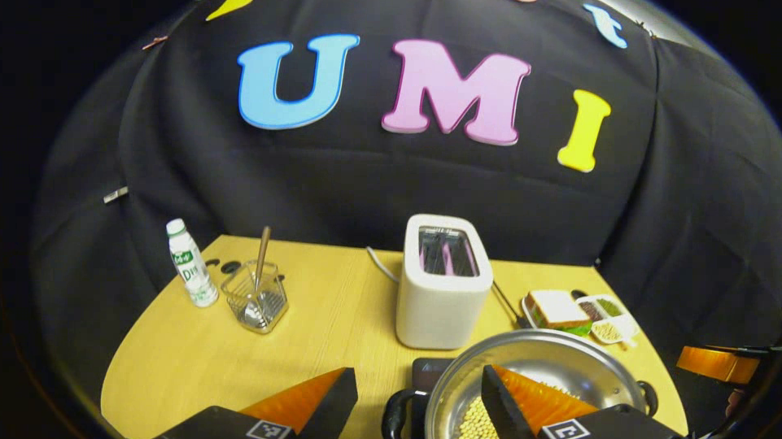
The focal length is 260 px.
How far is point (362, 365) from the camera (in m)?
0.333
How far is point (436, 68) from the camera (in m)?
0.433
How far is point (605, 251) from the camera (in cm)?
72.7
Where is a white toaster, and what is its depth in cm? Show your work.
Location: (428, 310)
Opposite edges: (401, 278), (489, 288)
Size in pixels = √((489 - 401)² + (288 - 278)²) = 89 px
True size ≈ 11.1 cm
Distance = focal length × true size / size in pixels = 260 × 11.1 / 89 = 32.4 cm
